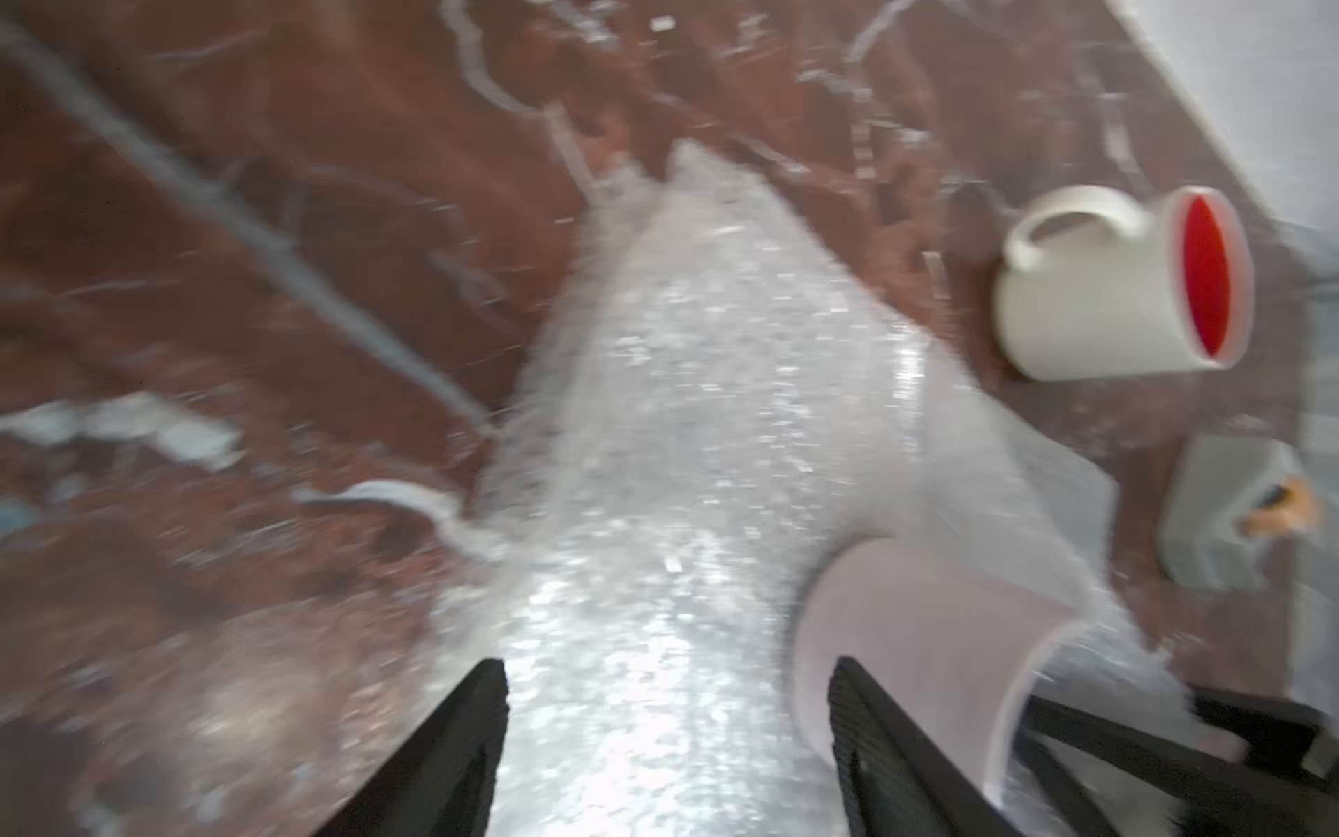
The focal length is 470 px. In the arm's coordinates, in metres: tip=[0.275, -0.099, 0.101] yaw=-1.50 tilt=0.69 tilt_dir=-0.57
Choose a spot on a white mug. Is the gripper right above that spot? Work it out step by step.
White mug: pixel (1127, 294)
Where the gripper would land: (560, 575)
Error right in the image ~ 0.259 m
Error up in the image ~ 0.112 m
Image right, in the arm's axes = (cos(yaw), sin(yaw)) = (cos(-1.50), sin(-1.50)) = (0.071, -0.997)
Image up, in the arm's axes = (-sin(yaw), cos(yaw)) = (0.997, 0.071)
Move = error right * image right + error up * image up = 0.259 * (0.071, -0.997) + 0.112 * (0.997, 0.071) = (0.130, -0.250) m
Goal = tip + move = (0.275, -0.099) + (0.130, -0.250) = (0.405, -0.349) m
Distance to move = sqrt(0.130**2 + (-0.250)**2) = 0.282 m
Lined up (within 0.02 m)? 0.282 >= 0.02, so no
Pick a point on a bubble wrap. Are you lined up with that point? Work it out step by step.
Bubble wrap: pixel (741, 423)
Where the gripper would land: (560, 575)
Error right in the image ~ 0.080 m
Error up in the image ~ 0.054 m
Image right, in the arm's axes = (cos(yaw), sin(yaw)) = (cos(-1.50), sin(-1.50)) = (0.071, -0.997)
Image up, in the arm's axes = (-sin(yaw), cos(yaw)) = (0.997, 0.071)
Move = error right * image right + error up * image up = 0.080 * (0.071, -0.997) + 0.054 * (0.997, 0.071) = (0.060, -0.076) m
Goal = tip + move = (0.275, -0.099) + (0.060, -0.076) = (0.335, -0.175) m
Distance to move = sqrt(0.060**2 + (-0.076)**2) = 0.097 m
Lined up (within 0.02 m)? 0.097 >= 0.02, so no
